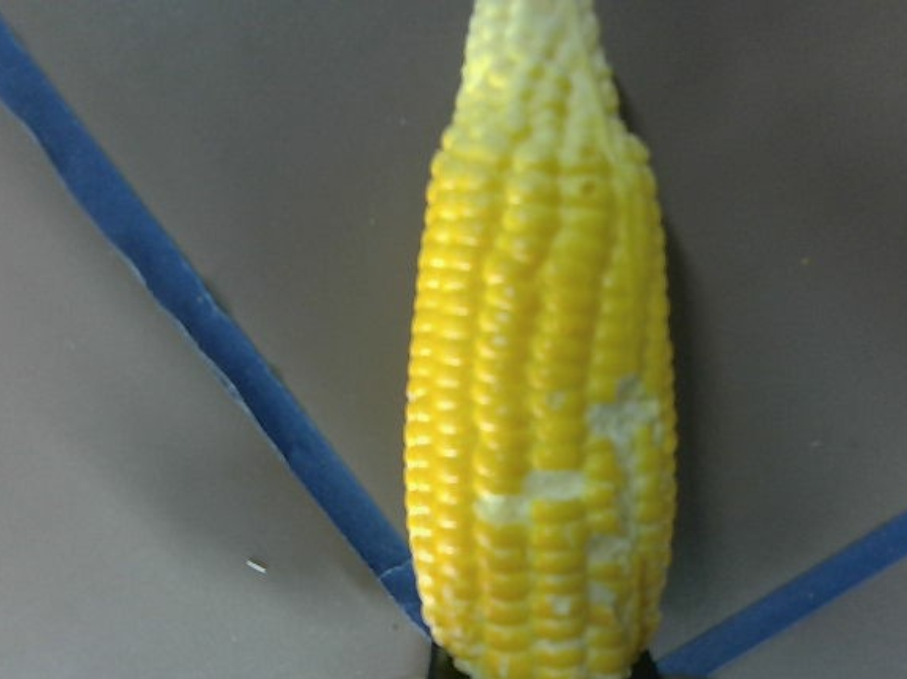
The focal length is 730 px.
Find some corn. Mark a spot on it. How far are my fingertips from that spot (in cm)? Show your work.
Where the fingertips would meet: at (530, 644), depth ≈ 16.0 cm
Corn: at (541, 435), depth ≈ 11.3 cm
Forward = object depth - fingertip depth = 11.3 - 16.0 = -4.7 cm
Right of the fingertips ≈ -0.2 cm
Down from the fingertips ≈ -4.9 cm
Distance = sqrt(forward^2 + right^2 + down^2) = sqrt((-4.7)^2 + (-0.2)^2 + (-4.9)^2) = 6.8 cm
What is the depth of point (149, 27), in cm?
13.8
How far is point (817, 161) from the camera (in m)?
0.147
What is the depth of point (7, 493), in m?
0.158
